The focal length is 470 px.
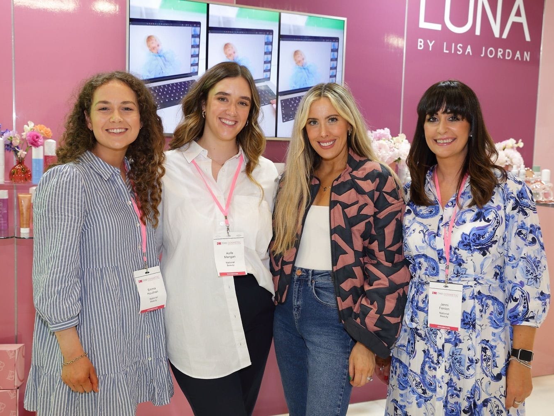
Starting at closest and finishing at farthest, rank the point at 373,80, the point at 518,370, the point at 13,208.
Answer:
1. the point at 518,370
2. the point at 13,208
3. the point at 373,80

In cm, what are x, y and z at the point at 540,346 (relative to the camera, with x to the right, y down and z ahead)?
(246, 130, 438)

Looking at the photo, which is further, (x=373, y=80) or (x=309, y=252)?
(x=373, y=80)

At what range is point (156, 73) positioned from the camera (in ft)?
10.5

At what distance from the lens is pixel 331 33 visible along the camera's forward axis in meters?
3.57

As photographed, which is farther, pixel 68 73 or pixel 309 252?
pixel 68 73

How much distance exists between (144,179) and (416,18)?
2.90m

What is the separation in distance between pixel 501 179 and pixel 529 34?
2935 mm

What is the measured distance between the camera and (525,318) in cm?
188

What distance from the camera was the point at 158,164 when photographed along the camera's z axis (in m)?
2.08

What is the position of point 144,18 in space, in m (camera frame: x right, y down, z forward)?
(-0.87, -1.24, 3.13)

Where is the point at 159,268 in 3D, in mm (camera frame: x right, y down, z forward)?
(-487, 253, 1979)

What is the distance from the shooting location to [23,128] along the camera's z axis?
10.1 feet

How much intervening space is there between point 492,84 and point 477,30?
1.57 feet

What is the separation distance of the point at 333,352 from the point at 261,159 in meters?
1.03

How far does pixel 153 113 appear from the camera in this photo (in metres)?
2.08

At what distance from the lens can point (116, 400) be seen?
1827 millimetres

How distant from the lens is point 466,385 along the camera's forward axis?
1.93 metres

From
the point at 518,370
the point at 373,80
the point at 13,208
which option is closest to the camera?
the point at 518,370

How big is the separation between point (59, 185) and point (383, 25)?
2982mm

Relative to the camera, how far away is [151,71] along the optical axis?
3196mm

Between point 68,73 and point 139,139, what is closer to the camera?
point 139,139

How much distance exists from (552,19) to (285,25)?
2548 millimetres
